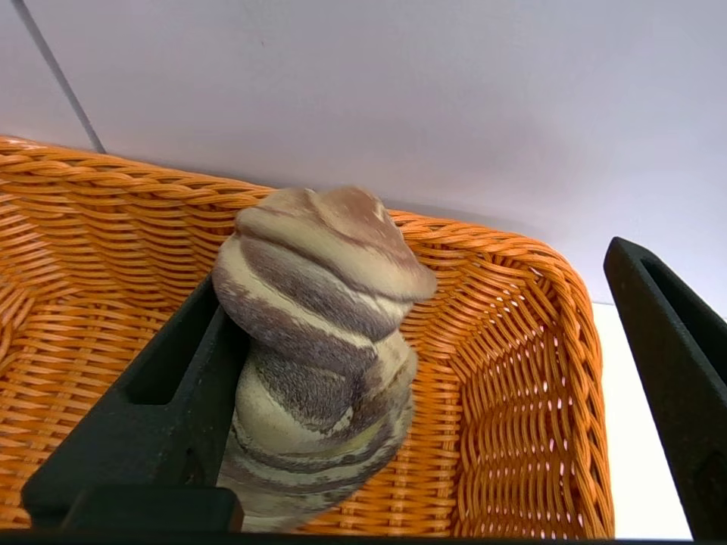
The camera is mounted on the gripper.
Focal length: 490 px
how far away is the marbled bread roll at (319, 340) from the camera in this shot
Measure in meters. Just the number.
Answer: 0.091
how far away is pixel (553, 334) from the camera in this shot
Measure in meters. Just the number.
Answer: 0.214
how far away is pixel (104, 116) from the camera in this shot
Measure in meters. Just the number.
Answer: 0.191
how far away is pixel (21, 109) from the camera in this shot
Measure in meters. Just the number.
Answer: 0.192
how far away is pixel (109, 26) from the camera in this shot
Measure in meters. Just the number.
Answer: 0.156
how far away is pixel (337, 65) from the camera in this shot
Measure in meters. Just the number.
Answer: 0.163
